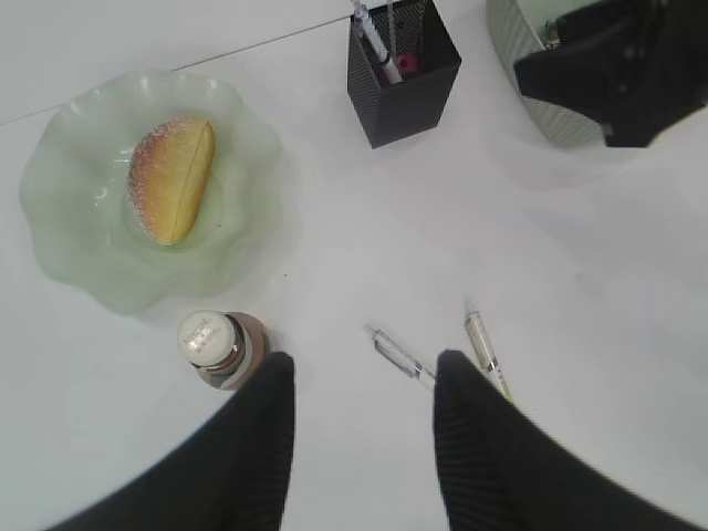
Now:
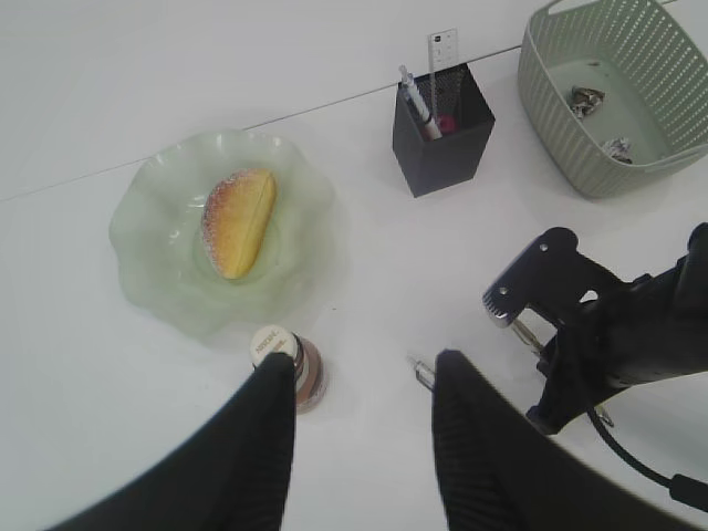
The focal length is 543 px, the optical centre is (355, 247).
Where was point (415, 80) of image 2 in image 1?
[370, 12]
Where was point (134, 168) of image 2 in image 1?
[49, 117]
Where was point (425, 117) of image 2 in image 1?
[382, 57]
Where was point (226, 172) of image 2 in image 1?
[156, 121]
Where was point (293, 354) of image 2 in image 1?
[230, 342]
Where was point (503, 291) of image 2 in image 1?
moved
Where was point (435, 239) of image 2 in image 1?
[395, 195]
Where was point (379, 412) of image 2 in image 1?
[336, 386]
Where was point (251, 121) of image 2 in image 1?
[185, 59]
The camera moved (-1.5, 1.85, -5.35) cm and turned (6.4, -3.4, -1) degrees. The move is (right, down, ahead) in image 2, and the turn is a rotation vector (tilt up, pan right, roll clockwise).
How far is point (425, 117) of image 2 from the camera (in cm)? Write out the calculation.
In image 1: (382, 57)
Lens distortion: small
Without the rotation = (382, 57) rotated by (-6.4, 3.4, 1) degrees = (416, 123)
Shift in x = 416 − 425 = -9 px, too small to triangulate
Estimated depth ≈ 51.8 cm
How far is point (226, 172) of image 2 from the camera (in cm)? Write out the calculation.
In image 1: (156, 121)
Lens distortion: small
Without the rotation = (156, 121) rotated by (-6.4, 3.4, 1) degrees = (197, 182)
Shift in x = 197 − 226 = -29 px
Pixels from centre = 197 − 355 = -158 px
Depth = (focal length × move right − pixels from centre × move ahead) / shift = (543 × (-1.5) − (-158) × (-5.35)) / (-29) = (-814.5 − 845.3) / (-29) = -1659.8 / (-29) = 57.2 cm
